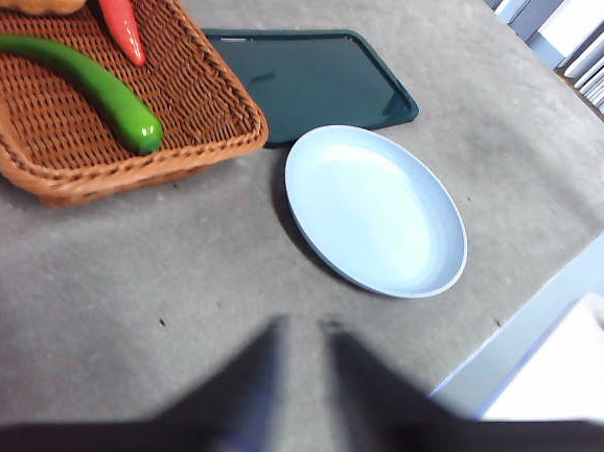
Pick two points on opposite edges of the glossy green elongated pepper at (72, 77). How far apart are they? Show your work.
Physical size: about 14.3 cm
Endpoints: (10, 34), (161, 139)
Size in pixels = sqrt((161 - 10)^2 + (139 - 34)^2) = 184 px
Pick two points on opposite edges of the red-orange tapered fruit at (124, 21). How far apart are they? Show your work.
Physical size: about 2.4 cm
Endpoints: (108, 27), (135, 18)
Size in pixels = sqrt((135 - 108)^2 + (27 - 18)^2) = 28 px
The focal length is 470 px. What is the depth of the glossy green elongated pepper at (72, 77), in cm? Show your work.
Depth = focal length * physical size / size in pixels = 470 * 14.3 / 184 = 36.5 cm
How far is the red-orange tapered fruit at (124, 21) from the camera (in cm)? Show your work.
Depth = focal length * physical size / size in pixels = 470 * 2.4 / 28 = 40.3 cm
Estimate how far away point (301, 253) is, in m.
0.409
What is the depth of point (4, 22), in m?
0.391
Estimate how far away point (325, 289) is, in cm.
39.9
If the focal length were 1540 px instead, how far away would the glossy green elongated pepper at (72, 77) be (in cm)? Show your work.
Depth = focal length * physical size / size in pixels = 1540 * 14.3 / 184 = 119.7 cm
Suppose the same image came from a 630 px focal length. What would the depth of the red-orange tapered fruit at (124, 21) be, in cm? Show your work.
Depth = focal length * physical size / size in pixels = 630 * 2.4 / 28 = 54.0 cm
